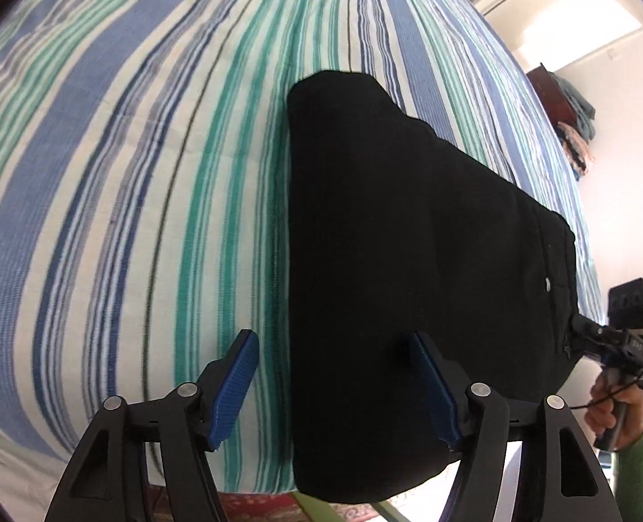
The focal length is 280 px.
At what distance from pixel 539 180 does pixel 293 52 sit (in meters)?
0.47

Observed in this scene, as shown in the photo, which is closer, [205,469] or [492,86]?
[205,469]

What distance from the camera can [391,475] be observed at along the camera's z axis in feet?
0.31

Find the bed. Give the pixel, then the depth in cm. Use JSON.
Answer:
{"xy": [134, 169], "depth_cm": 13.0}

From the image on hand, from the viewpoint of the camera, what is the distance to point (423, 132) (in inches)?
7.17

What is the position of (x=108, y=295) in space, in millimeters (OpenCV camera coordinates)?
(-106, 17, 106)

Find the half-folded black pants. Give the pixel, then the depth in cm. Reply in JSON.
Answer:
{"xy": [403, 236], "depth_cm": 13.9}

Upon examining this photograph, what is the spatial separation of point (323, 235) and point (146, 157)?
0.12m

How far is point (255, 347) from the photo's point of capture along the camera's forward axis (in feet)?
0.39

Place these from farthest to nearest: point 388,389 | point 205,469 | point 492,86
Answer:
point 492,86
point 388,389
point 205,469

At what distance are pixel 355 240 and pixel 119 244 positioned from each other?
0.12 m

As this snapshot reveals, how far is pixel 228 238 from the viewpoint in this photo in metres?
0.14

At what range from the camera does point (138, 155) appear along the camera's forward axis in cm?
13.3

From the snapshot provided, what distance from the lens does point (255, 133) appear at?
0.542 feet

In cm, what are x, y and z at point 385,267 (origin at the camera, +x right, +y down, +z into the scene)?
(3.0, 0.3, 13.0)

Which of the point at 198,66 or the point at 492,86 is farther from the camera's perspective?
the point at 492,86

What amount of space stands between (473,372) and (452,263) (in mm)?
70

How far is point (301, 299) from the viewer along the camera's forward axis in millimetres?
130

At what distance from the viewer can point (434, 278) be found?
144mm
